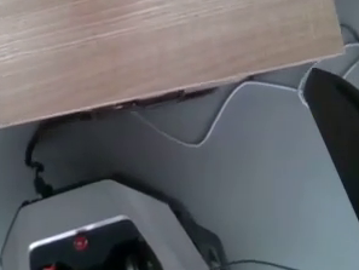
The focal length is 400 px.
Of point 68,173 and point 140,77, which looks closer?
point 140,77

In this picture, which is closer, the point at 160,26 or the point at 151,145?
the point at 160,26

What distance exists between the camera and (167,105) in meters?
1.068

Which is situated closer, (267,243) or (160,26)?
(160,26)

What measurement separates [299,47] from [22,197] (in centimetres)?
91.6

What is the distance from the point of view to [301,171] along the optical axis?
106.1cm

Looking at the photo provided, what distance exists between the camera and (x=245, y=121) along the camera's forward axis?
3.477ft

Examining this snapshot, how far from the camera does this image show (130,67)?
0.373 metres

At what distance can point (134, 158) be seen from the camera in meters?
1.069

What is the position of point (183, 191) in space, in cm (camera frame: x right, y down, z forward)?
(0.5, 14.8, 106.8)

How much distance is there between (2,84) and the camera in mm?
371

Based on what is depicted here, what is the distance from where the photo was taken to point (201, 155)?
3.494 feet

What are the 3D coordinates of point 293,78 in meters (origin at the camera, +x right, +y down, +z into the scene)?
(0.284, -0.147, 1.054)

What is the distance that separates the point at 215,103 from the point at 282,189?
0.894 ft

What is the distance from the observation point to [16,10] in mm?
368

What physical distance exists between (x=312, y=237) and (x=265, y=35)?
82.5 cm

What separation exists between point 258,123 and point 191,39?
0.713 meters

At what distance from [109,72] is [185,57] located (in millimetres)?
74

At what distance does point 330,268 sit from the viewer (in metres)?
1.070

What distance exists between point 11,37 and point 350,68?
2.958ft

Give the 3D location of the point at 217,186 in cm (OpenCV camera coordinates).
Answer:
(9.2, 13.3, 106.5)
